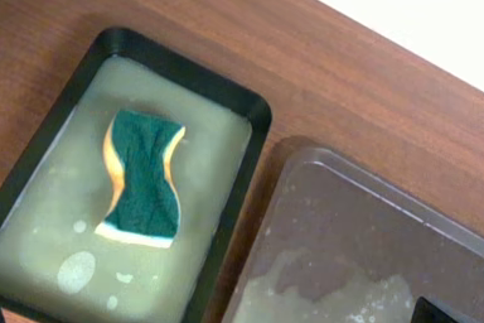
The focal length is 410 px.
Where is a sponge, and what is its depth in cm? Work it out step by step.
Location: (141, 221)
Edges: (136, 243), (147, 115)
Size in pixels = sqrt((147 - 136)^2 + (243 - 115)^2) = 128 px
Actual size ≈ 11.6 cm
Depth = focal length * actual size / size in pixels = 410 * 11.6 / 128 = 37.2 cm
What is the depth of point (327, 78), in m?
0.508
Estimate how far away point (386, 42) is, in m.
0.564
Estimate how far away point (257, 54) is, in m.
0.489
